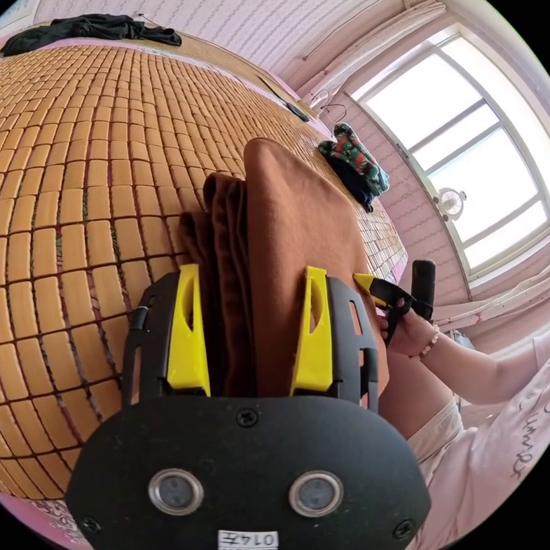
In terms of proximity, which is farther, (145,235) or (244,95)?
(244,95)

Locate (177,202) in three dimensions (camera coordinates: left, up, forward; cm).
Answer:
(10.3, 7.7, 18.3)

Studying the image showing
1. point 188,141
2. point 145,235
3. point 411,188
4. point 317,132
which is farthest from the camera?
point 411,188

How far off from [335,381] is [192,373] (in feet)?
0.17

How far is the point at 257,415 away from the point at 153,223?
6.94 inches

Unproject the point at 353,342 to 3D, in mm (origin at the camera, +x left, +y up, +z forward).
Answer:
(-34, -29, 80)

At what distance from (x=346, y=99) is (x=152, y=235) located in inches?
98.28

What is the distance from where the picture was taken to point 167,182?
0.603ft

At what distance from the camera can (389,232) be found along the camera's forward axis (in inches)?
38.93

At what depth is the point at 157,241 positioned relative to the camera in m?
0.15

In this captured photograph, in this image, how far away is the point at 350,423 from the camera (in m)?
0.05

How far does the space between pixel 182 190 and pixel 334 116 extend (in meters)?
2.32

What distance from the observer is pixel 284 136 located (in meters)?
0.52

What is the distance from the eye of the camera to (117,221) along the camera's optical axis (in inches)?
5.18

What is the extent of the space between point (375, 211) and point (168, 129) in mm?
1006

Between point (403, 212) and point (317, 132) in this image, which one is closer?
point (317, 132)

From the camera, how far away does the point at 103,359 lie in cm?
9.4

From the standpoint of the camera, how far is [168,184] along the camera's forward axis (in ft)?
0.60

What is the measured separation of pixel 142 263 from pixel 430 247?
85.22 inches

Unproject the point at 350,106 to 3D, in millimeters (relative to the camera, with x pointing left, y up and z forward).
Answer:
(-873, 1770, 1553)

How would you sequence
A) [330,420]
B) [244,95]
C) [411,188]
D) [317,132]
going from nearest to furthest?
[330,420], [244,95], [317,132], [411,188]

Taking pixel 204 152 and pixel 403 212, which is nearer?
pixel 204 152

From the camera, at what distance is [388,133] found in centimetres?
147.9
